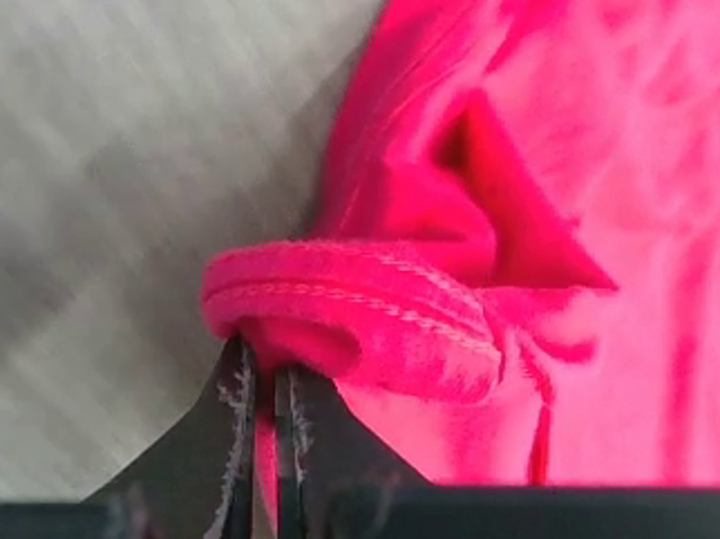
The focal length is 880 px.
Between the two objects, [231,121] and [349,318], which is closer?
[349,318]

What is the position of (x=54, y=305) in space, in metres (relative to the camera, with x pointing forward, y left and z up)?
(0.160, 0.057, -0.007)

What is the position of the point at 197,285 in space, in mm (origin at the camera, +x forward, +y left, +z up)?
(184, 34, -3)

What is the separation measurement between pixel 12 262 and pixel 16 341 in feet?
0.047

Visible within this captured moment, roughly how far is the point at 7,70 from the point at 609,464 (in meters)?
0.253

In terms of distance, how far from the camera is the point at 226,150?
0.613 feet

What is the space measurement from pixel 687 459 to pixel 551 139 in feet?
0.586

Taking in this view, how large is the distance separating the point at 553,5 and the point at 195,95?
111 mm

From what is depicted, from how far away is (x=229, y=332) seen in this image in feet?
0.478

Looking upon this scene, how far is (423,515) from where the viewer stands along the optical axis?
0.113ft

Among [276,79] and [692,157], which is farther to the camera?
[692,157]

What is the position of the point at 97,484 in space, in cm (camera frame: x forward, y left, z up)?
(17.0, 5.2, -4.2)

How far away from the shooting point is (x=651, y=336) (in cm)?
33.8

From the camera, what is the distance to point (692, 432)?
0.361 m

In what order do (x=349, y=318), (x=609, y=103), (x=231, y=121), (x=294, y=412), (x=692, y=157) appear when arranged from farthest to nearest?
(x=692, y=157), (x=609, y=103), (x=231, y=121), (x=349, y=318), (x=294, y=412)

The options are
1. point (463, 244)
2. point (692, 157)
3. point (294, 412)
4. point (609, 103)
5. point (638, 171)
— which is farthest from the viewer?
point (692, 157)

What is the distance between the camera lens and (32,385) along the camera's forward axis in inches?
6.23

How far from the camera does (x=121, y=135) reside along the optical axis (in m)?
0.168

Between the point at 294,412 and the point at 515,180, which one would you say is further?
the point at 515,180

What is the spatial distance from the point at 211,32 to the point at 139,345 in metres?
0.066

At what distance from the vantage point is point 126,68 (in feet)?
0.547

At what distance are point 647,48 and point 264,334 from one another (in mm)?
196

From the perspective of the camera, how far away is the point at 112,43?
0.164 meters
